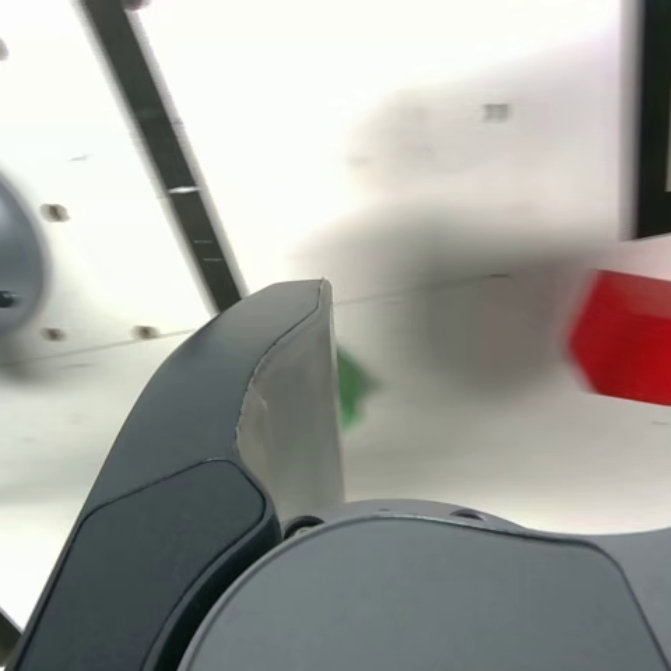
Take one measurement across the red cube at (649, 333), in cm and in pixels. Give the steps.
Physical size ~ 5.3 cm
Opposite edges: (636, 400), (661, 279)
Size in pixels = sqrt((661 - 636)**2 + (400 - 279)**2) = 124 px
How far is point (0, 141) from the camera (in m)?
0.23
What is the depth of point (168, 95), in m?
0.21
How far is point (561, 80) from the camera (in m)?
0.20
